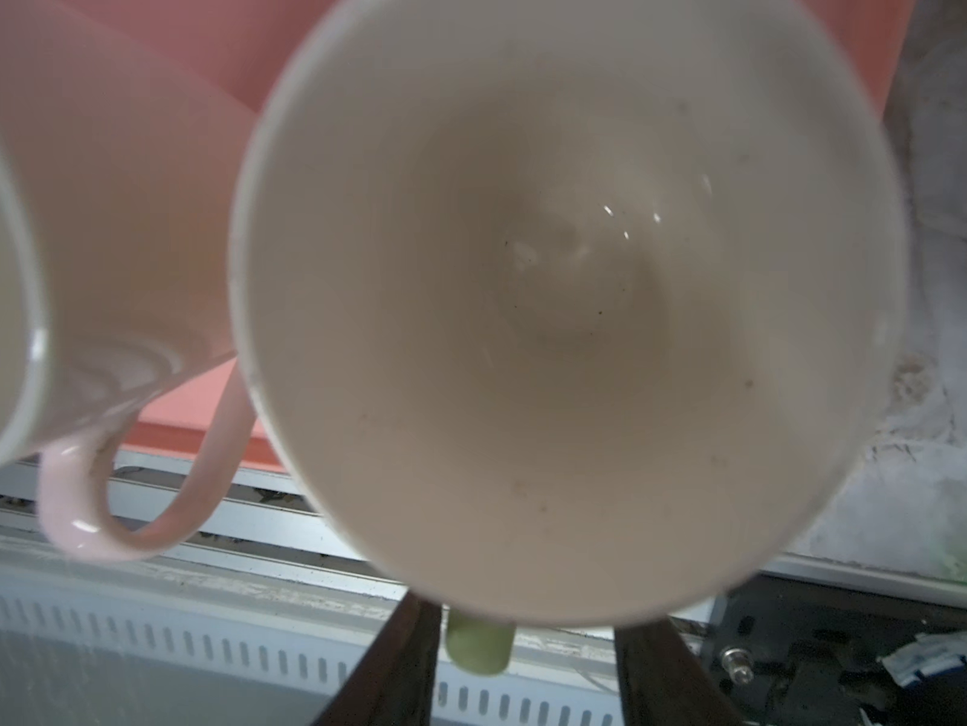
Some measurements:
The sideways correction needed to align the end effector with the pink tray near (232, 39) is ten centimetres left.
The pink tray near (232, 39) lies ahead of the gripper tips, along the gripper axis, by eleven centimetres.
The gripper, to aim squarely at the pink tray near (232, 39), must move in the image up.
